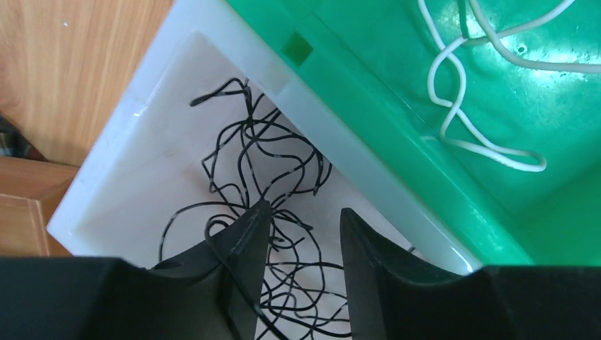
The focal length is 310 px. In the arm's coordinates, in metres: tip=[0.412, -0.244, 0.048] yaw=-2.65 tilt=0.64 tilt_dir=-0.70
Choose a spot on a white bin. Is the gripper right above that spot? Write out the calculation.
White bin: pixel (121, 163)
Spot straight below the gripper: (316, 195)
Offset right in the picture ≈ -0.056 m
Offset up in the picture ≈ 0.030 m
Picture right, in the arm's axes = (cos(yaw), sin(yaw)) = (cos(-2.65), sin(-2.65)) = (-0.882, -0.472)
Picture up, in the arm's axes = (-sin(yaw), cos(yaw)) = (0.472, -0.882)
Move = offset right * picture right + offset up * picture up = -0.056 * (-0.882, -0.472) + 0.030 * (0.472, -0.882) = (0.064, 0.000) m
Target = tip + move = (0.412, -0.244) + (0.064, 0.000) = (0.476, -0.244) m
Distance to move = sqrt(0.064^2 + 0.000^2) = 0.064 m
Lined up (within 0.02 m)? 0.064 >= 0.02, so no
